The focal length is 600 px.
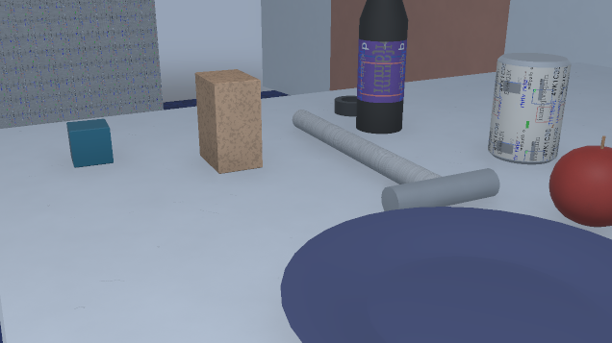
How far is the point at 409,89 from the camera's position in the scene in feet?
3.32

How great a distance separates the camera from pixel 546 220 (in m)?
0.45

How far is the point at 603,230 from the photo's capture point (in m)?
0.49

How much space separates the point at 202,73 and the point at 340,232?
0.914 feet

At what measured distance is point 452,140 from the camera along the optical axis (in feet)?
2.39

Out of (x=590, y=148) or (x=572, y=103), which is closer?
(x=590, y=148)

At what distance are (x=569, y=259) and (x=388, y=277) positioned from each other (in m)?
0.13

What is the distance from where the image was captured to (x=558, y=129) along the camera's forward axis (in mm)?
636

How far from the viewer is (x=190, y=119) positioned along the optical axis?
82.2 centimetres

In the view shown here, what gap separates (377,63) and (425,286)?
1.287 ft

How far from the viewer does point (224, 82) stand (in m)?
0.59

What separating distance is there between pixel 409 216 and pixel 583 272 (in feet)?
0.42

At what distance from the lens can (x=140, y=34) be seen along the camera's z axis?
85.03 inches

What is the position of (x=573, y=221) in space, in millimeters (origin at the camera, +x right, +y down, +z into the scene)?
(225, 42, 503)

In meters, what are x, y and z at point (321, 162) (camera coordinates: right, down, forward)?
(0.017, -0.009, 0.648)
